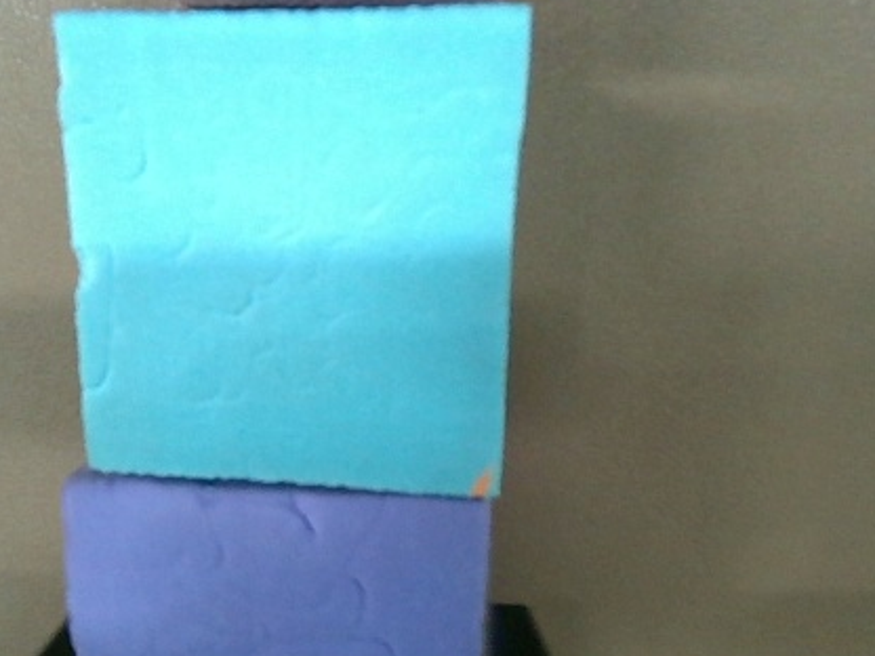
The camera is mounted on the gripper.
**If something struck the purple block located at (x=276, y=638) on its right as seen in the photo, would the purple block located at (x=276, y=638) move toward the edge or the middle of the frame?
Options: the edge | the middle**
the edge

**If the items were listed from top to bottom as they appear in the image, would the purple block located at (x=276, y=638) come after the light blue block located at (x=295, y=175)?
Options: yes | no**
yes

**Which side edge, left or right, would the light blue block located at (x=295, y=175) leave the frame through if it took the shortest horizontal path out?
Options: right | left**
left

